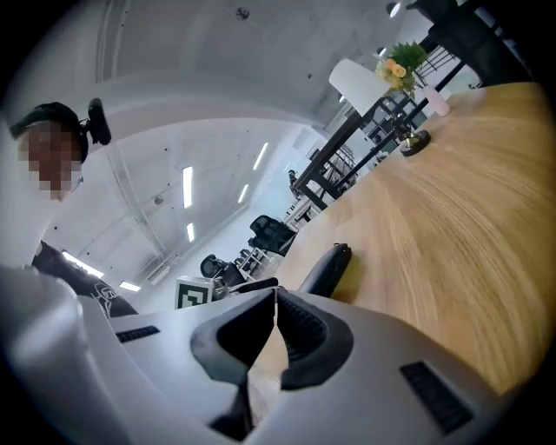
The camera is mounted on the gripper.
Could you estimate how far the point @ (326, 272) is from the camera? Measure in m. Format: JSON
=> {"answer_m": 0.26}
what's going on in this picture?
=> a tilted wrist-camera view shows a gripper by a wooden table in a bright office, with a lamp and flowers on the table and a person with a blurred face off to the left.
How much further from the camera does the point at (314, 128) appear to be than the point at (201, 157)? Measure in m. Format: JSON
=> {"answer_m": 1.21}
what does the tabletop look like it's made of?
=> wood
Who's closer to the camera, the point at (334, 275) or the point at (200, 228)? Format: JSON
=> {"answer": "point at (334, 275)"}
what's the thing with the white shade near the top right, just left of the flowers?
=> a table lamp
Is the point at (267, 191) nearer to the point the photo was taken from than the point at (327, 288)? Format: JSON
=> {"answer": false}
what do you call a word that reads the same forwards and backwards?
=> a palindrome
